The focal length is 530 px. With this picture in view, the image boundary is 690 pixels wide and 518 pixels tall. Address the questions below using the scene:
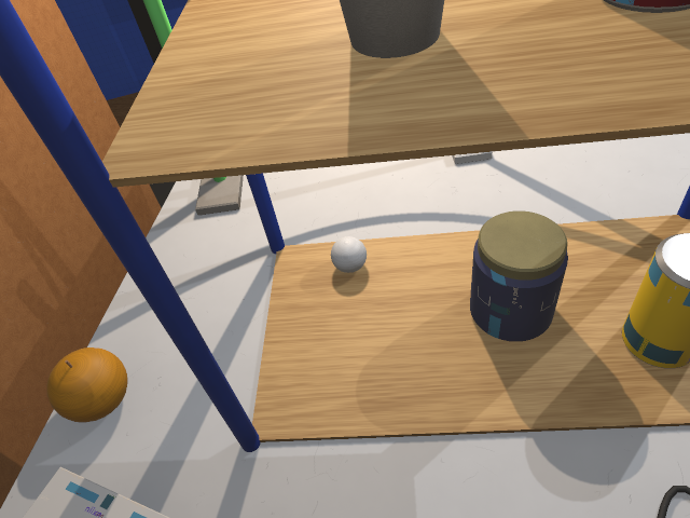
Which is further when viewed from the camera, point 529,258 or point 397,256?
point 397,256

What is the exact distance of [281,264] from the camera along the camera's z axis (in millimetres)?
662

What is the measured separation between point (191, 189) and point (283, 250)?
0.216 meters

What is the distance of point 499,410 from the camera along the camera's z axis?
498 millimetres

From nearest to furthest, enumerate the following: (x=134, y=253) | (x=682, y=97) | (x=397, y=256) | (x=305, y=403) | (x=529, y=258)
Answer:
(x=682, y=97) → (x=134, y=253) → (x=529, y=258) → (x=305, y=403) → (x=397, y=256)

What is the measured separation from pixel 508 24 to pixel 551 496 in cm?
37.2

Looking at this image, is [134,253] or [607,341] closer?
[134,253]

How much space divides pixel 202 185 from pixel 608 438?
0.602m

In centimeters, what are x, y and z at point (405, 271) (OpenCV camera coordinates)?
(7.2, 1.5, 62.9)

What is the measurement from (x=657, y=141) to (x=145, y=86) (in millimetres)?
687

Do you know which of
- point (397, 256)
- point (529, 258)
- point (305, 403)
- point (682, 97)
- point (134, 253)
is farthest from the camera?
point (397, 256)

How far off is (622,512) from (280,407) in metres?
0.311

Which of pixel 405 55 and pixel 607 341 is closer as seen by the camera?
pixel 405 55

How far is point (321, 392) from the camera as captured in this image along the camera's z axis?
0.535 meters

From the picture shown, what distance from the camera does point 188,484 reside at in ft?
1.623

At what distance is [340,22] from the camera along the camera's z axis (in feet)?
1.213

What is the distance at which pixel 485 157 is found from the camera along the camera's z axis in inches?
29.57

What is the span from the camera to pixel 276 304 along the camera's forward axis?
0.620 m

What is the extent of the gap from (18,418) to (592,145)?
916 millimetres

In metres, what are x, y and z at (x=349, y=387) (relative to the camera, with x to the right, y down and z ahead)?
(0.005, 0.130, 0.535)

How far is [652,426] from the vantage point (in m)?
0.475

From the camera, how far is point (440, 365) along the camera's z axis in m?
0.539

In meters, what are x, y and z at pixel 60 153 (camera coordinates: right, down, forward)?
(-0.136, -0.050, 0.254)
